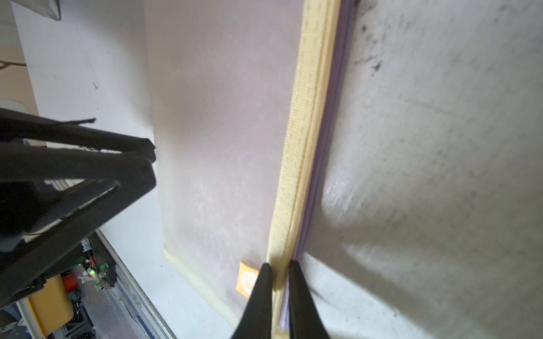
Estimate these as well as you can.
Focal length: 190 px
Operator: So how far is the surface at (300,122) from the pencil pouch near (223,132) in mm? Roughly is fine. Say it as you would aloud.
Robot: forty-seven millimetres
Operator: farther from camera: the surface at (92,83) than the pencil pouch near (223,132)? True or false?
Robot: true
Operator: From this vantage point, how far off is the surface at (360,77) in mm? Roughly is fine. Say it as you would aloud.
Robot: seventy-one millimetres
